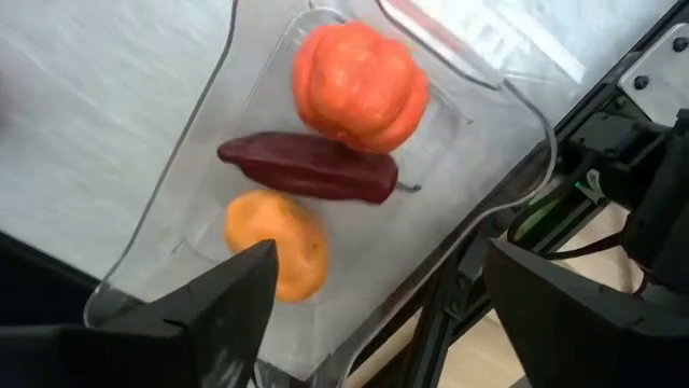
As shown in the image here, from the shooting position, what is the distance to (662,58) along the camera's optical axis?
23.6cm

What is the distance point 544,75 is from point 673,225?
0.483 ft

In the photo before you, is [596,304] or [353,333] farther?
[353,333]

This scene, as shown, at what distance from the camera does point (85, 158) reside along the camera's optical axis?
283 mm

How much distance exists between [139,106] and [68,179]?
0.094 m

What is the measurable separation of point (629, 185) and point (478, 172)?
0.346 feet

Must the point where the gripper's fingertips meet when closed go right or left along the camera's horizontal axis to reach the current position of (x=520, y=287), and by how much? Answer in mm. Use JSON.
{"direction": "right", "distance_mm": 32}

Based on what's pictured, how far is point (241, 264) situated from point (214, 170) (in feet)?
0.729

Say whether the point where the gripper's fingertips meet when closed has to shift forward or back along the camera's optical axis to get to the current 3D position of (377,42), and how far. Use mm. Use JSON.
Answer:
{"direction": "forward", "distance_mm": 68}

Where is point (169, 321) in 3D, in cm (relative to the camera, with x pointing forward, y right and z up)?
(6.1, -3.1, -2.2)

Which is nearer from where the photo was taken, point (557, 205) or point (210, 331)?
point (210, 331)

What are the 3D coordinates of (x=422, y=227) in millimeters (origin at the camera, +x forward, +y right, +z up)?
(317, 67, -28)

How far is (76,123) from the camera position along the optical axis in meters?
0.270

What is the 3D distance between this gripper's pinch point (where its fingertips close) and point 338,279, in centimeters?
23.9

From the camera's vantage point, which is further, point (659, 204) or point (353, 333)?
point (353, 333)

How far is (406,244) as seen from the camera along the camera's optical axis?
12.76 inches

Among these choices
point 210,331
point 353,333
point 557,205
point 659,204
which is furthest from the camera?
point 353,333

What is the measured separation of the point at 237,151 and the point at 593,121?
0.244 meters

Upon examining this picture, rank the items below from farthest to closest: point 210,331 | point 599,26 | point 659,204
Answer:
1. point 599,26
2. point 659,204
3. point 210,331

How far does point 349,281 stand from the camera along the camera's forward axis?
34.1 cm

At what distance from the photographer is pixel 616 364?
0.060m

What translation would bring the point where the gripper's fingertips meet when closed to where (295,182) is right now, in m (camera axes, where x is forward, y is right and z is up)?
(0.125, -0.045, 0.028)

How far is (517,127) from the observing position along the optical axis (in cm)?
27.8

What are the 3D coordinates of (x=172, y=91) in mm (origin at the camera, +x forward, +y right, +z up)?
(261, -130, 79)

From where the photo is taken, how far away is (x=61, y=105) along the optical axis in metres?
0.263

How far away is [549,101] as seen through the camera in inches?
10.61

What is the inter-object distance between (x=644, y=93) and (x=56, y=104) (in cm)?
42.7
